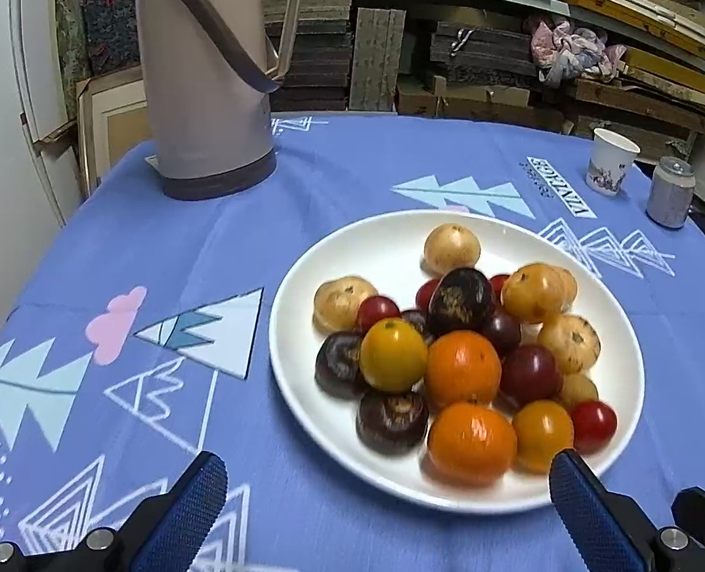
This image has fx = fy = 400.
the dark purple fruit at 461,300 observed depth = 9.3 in
camera-to-tall beige thermos at 210,64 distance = 14.2 in
which nearer the can at 669,192 or the white plate at 387,241 = the white plate
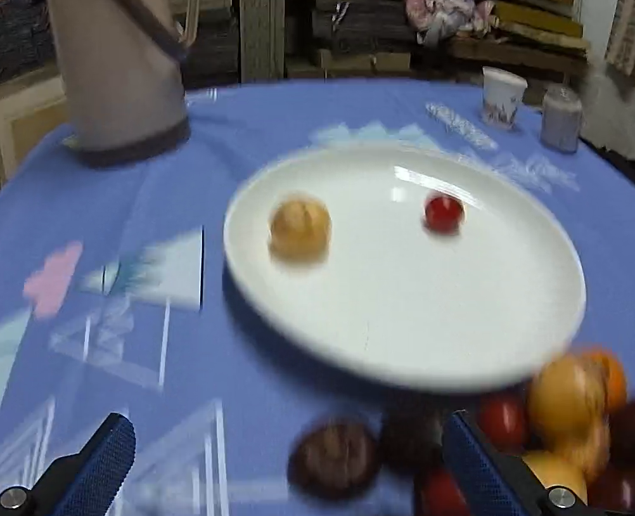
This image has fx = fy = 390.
the plate at 414,319 observed depth = 9.2 in
camera-to-pixel 504,326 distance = 9.0 in
which nearer pixel 388,6 or pixel 334,472 = pixel 334,472
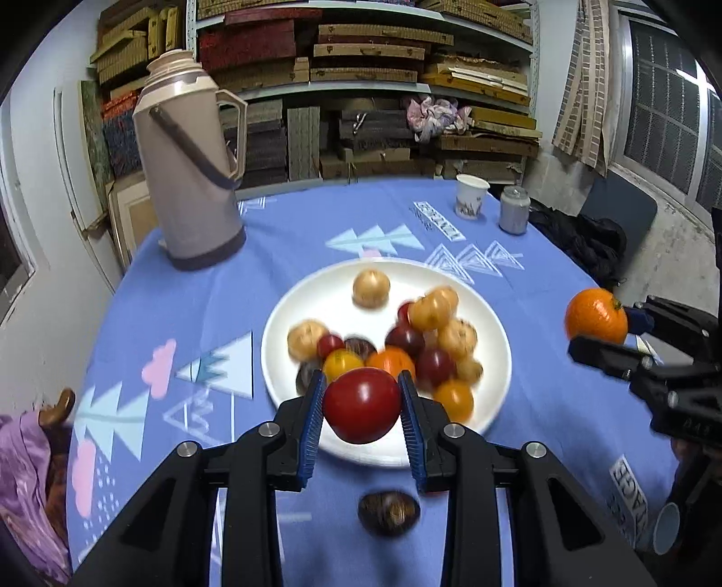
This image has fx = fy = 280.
the blue patterned tablecloth at 181,316 observed depth = 13.3 in
camera-to-pixel 202,410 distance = 9.5 in
which nearer the dark brown fruit at 389,514 or the tall beige thermos at 192,172 = the dark brown fruit
